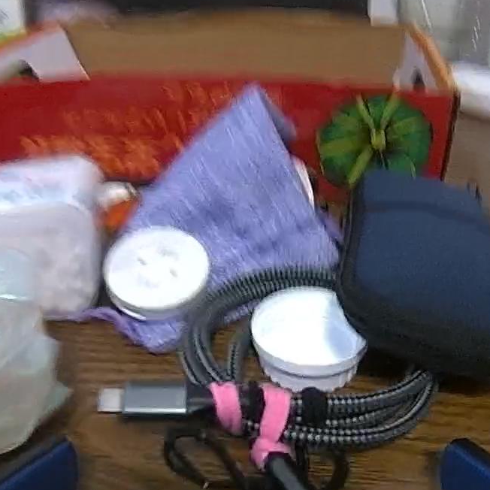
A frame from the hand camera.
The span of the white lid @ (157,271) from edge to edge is 4.1 cm.
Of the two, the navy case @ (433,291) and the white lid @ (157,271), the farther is the white lid.
